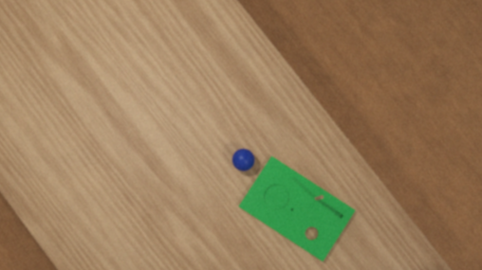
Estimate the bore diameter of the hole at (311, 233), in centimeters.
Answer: around 2.3 cm
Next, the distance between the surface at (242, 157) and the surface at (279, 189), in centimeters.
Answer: around 9.0 cm
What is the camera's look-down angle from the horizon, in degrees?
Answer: around 80 degrees
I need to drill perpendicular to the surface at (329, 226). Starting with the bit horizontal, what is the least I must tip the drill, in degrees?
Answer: around 90 degrees
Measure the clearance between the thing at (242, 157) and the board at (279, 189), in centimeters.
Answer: around 1.9 cm
